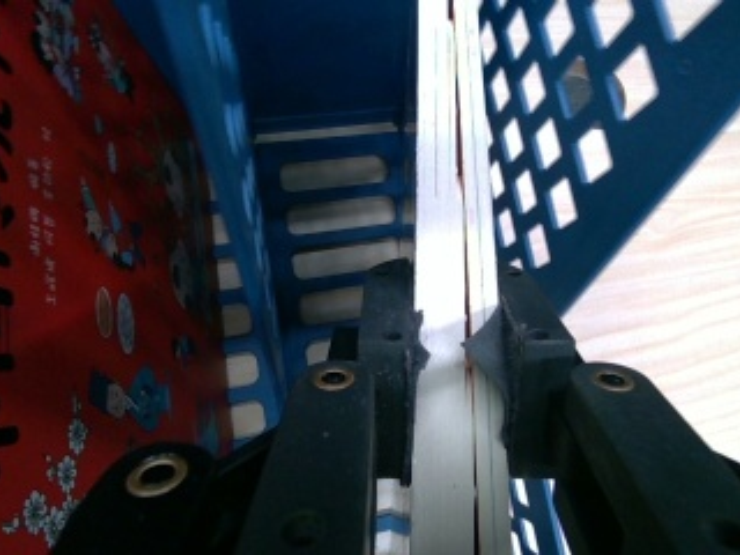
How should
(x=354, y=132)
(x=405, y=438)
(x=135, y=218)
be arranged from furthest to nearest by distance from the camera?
(x=354, y=132) > (x=135, y=218) > (x=405, y=438)

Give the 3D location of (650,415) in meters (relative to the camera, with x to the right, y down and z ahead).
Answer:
(0.036, 0.018, 0.063)

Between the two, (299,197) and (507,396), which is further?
(299,197)

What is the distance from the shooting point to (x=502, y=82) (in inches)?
6.38

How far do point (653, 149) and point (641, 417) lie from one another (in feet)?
0.200

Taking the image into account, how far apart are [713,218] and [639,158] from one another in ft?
0.837

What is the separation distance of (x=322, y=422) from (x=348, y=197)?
0.216 metres

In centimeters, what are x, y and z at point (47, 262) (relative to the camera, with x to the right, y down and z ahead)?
(-7.1, -0.3, 11.3)

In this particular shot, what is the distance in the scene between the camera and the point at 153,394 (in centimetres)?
15.7

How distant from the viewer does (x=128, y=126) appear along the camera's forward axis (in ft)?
0.558

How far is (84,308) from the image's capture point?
0.126 metres

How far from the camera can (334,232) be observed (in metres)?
0.265

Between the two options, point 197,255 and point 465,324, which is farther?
point 197,255

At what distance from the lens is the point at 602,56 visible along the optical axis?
0.110 m

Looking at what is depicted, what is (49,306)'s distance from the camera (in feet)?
0.367

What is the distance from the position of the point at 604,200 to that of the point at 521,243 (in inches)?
1.83

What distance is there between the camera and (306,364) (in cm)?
24.9

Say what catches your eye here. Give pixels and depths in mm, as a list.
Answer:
- red book (12,287): 101 mm
